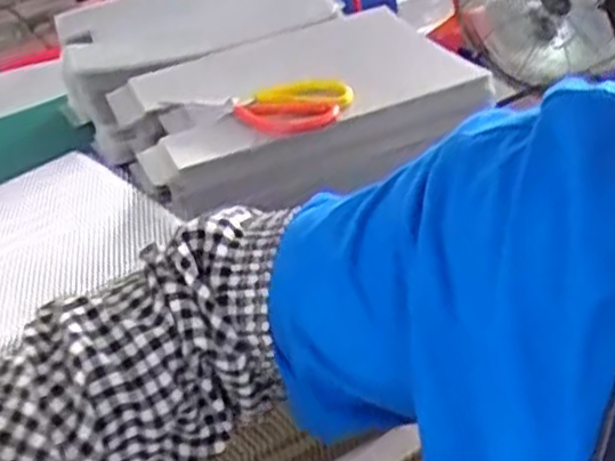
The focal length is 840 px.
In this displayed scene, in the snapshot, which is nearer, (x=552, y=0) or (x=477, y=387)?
(x=477, y=387)

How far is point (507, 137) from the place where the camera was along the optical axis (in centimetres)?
29.6

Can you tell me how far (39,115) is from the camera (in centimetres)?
109.8

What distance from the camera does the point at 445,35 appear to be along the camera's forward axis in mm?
2260

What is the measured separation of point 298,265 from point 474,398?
109 mm

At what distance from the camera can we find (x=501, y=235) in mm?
279

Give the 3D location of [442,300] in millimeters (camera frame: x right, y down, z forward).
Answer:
(48, 25, 300)

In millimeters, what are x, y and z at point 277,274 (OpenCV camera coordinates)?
(-13, 20, 376)

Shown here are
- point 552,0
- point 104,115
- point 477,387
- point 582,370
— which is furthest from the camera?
point 552,0

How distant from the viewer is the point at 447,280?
299 mm

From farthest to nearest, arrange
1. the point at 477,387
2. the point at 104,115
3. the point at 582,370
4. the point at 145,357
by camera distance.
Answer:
the point at 104,115 > the point at 145,357 > the point at 477,387 > the point at 582,370

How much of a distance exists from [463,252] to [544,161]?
1.68 inches

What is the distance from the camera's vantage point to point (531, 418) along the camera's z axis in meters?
0.270

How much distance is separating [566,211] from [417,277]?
2.63 inches

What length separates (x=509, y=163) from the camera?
0.286 meters

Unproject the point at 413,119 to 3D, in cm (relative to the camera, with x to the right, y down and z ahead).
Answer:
(9.8, -10.3, 77.6)

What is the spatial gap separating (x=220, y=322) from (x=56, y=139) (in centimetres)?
77.9

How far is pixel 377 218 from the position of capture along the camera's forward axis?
340 millimetres

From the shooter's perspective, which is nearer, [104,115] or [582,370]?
[582,370]

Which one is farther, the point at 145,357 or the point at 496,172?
the point at 145,357

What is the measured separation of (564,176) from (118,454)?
0.231m

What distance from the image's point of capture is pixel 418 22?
8.363 ft

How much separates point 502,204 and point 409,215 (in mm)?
47
